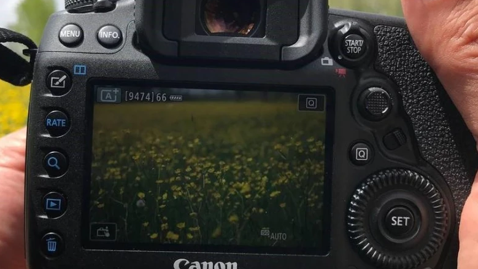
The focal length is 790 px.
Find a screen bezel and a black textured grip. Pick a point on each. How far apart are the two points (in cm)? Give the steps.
Screen bezel: at (211, 249), depth: about 22.6 cm
Black textured grip: at (431, 128), depth: about 22.7 cm
Gap in the image plane: about 7.2 cm
Depth gap = 22.7 - 22.6 = 0.1 cm
Total distance = sqrt(gap in the image plane^2 + depth gap^2) = sqrt(7.2^2 + 0.1^2) = 7.2 cm
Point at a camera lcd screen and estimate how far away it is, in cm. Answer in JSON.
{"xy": [209, 169], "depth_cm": 22.3}
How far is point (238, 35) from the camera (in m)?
0.227
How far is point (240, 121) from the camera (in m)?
0.223
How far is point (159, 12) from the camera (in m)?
0.223
